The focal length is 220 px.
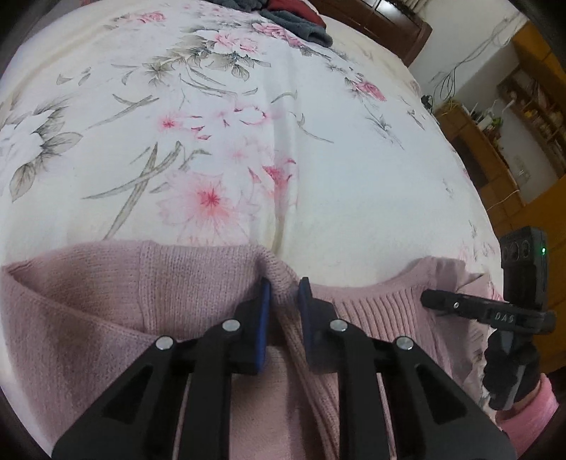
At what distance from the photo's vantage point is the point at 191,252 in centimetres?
9.9

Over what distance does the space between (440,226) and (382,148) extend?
0.144 m

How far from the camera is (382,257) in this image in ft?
0.587

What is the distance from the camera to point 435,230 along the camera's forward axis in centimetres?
24.7

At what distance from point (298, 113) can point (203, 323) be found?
0.221 m

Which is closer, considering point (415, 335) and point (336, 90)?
point (415, 335)

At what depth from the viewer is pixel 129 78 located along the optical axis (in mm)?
133

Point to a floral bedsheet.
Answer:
(212,124)

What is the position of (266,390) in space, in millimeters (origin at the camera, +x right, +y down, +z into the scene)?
(-9, 79, 89)

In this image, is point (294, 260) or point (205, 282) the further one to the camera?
point (294, 260)

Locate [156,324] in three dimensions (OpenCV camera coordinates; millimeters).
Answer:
(-59, 43, 83)

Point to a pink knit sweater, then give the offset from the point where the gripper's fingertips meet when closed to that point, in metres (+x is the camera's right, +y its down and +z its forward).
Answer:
(105,301), offset (-0.082, -0.003, -0.059)

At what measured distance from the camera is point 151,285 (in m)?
0.085

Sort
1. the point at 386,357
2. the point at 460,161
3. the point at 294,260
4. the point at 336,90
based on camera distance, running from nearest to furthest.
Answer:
the point at 386,357
the point at 294,260
the point at 336,90
the point at 460,161

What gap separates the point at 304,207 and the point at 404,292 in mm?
117

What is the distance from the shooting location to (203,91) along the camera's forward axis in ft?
0.554

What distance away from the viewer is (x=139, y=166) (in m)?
0.111

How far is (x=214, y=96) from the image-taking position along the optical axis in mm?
172

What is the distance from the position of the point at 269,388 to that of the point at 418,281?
170mm
